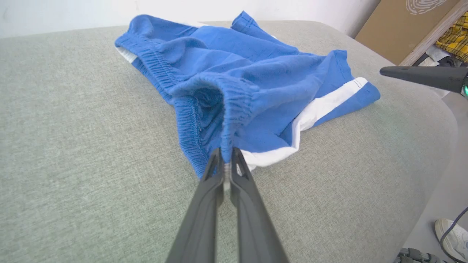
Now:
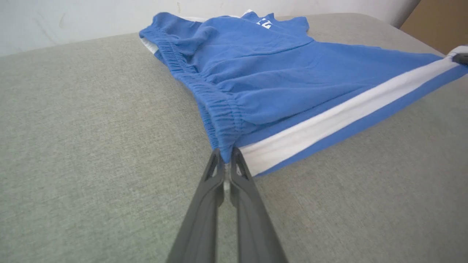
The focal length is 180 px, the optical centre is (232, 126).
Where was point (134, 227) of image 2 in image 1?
[50, 217]
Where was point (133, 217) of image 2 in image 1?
[50, 208]
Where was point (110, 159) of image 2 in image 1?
[33, 151]
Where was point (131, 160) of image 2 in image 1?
[55, 151]
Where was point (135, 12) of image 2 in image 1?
[89, 9]
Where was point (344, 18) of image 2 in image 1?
[297, 24]
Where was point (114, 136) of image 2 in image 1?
[41, 128]
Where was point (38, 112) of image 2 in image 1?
out of view
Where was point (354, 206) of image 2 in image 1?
[282, 190]
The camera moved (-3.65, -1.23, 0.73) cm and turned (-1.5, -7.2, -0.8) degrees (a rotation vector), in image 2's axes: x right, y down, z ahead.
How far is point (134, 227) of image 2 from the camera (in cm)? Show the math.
Same point in image 1: (50, 217)
Lens distortion: too large to triangulate
Depth by eye ≈ 11.3 cm
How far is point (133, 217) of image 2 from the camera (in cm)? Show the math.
Same point in image 1: (50, 208)
Lens distortion: too large to triangulate
Depth by eye ≈ 11.5 cm
